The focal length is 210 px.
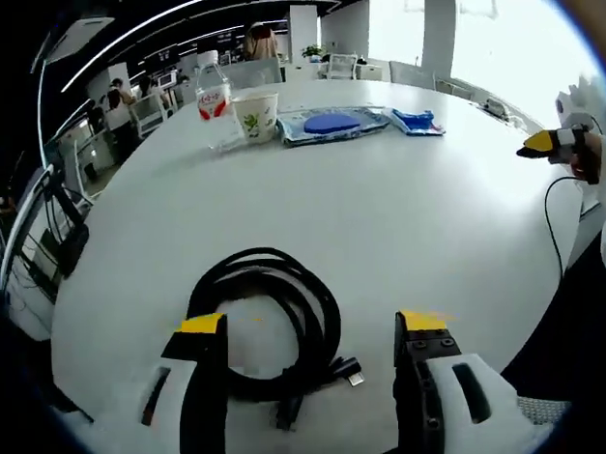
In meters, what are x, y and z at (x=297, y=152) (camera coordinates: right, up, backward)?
(-0.009, 0.109, -0.283)

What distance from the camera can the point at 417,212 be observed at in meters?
0.19

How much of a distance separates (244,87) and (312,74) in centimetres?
234.1

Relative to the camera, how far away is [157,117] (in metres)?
1.92

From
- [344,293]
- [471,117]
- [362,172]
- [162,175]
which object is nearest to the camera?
[344,293]

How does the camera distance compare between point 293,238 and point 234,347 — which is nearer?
point 234,347

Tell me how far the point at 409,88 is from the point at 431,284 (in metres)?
1.11

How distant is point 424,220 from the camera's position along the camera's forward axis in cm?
18.2

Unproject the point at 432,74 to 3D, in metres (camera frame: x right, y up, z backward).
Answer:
(1.016, 1.219, -1.034)

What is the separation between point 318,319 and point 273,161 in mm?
215

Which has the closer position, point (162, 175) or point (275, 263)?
point (275, 263)

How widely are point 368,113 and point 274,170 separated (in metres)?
0.26

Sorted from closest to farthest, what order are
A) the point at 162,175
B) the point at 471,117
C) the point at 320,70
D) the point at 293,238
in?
the point at 293,238, the point at 162,175, the point at 471,117, the point at 320,70

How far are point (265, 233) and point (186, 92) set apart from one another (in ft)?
17.63

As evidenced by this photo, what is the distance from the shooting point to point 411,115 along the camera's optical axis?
0.34 m

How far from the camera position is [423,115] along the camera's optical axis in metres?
0.35

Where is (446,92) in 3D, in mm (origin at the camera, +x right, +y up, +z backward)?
(1563, 1499, -1464)

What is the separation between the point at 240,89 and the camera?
82.0 centimetres

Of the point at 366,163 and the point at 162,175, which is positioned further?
the point at 162,175

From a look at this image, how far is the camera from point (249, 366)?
109 mm

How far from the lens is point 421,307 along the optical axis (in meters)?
0.13

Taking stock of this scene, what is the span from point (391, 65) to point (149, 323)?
170.5 cm

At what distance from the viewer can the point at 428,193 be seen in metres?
0.21
